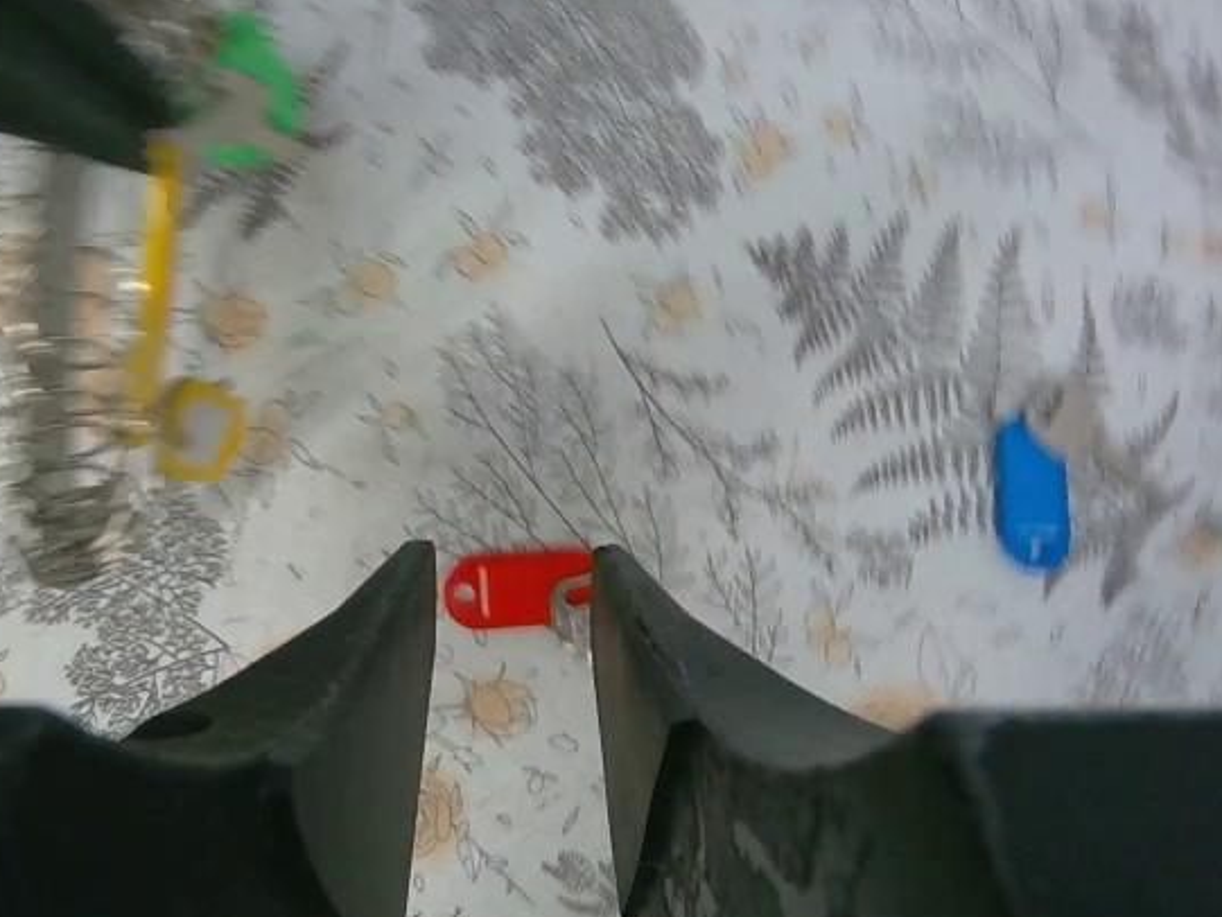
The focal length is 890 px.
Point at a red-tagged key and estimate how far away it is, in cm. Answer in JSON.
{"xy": [491, 590], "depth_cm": 25.6}
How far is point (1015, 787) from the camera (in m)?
0.03
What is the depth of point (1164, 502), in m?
0.27
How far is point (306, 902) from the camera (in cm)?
6.4
